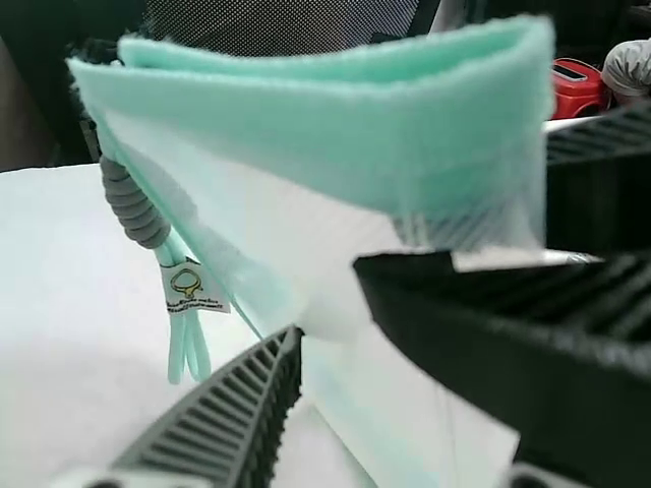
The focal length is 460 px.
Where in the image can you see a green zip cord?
(183,325)

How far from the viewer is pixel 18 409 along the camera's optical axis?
219 mm

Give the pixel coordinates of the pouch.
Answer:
(337, 153)

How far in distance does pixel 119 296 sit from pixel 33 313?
4.5 centimetres

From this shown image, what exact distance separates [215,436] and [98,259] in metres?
0.228

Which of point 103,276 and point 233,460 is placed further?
point 103,276

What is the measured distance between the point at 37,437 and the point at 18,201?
0.172 meters

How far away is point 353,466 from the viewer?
0.213 m

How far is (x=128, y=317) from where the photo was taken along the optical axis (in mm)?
258

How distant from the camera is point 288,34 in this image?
2.017 feet

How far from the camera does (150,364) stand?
240 mm

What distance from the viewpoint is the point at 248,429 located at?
90mm

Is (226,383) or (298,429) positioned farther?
(298,429)

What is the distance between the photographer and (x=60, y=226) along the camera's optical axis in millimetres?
301

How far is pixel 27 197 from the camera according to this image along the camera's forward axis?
318 millimetres

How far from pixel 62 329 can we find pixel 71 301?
0.018 metres

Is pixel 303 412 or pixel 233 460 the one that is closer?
pixel 233 460

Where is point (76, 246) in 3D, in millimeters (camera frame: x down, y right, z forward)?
(5, -148, 290)

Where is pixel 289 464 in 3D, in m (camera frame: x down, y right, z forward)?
(0.103, -0.012, 0.212)
